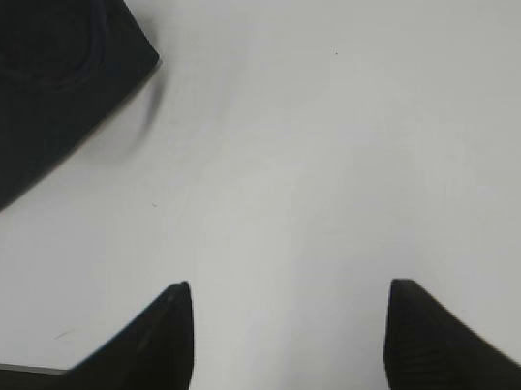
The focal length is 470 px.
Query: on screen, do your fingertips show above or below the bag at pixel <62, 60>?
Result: below
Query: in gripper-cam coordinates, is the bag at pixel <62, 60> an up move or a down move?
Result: up
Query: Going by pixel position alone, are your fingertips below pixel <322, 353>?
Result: no
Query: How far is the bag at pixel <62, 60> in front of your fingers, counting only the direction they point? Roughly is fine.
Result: 12 inches
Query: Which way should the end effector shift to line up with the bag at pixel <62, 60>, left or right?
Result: left
